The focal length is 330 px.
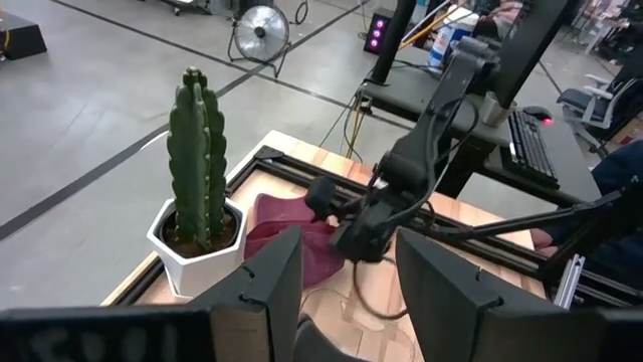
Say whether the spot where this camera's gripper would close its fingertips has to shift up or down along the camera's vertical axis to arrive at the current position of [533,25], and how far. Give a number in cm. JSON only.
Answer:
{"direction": "up", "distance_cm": 40.7}

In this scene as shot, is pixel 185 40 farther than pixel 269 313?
Yes

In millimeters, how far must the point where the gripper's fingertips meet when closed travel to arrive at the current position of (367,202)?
400

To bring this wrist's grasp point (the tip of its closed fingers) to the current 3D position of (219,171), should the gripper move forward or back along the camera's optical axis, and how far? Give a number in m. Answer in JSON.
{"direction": "forward", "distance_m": 0.319}

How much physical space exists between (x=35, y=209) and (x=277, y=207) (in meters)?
1.67

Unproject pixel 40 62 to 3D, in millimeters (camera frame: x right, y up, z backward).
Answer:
(-2379, 1016, -2699)

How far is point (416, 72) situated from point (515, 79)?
0.43 m

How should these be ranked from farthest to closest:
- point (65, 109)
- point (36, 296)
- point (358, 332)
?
point (65, 109)
point (36, 296)
point (358, 332)

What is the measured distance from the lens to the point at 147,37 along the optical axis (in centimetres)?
347.6

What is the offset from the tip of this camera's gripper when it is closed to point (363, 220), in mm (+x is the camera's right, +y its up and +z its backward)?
(47, -35, -369)

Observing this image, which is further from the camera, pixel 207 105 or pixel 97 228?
pixel 97 228

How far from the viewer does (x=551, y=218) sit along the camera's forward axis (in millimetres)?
627

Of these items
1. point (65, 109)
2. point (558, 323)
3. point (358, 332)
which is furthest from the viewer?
point (65, 109)

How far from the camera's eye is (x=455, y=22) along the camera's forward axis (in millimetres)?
1134

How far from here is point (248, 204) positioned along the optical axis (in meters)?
0.74

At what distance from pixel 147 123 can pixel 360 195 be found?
214.9 cm

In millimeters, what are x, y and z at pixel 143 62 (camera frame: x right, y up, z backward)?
(-1704, 1139, -3032)

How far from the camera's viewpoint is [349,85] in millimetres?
3548

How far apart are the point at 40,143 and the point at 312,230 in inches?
88.31

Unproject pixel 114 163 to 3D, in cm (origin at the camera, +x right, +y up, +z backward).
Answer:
(-132.3, 13.0, -203.0)

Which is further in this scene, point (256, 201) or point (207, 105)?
point (256, 201)

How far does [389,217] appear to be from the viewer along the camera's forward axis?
478 millimetres

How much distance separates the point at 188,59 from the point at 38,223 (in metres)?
2.20

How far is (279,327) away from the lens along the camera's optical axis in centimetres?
7.2

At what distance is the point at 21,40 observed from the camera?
262.9cm

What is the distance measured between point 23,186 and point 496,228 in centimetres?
225.7

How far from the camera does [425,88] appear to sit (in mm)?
1085
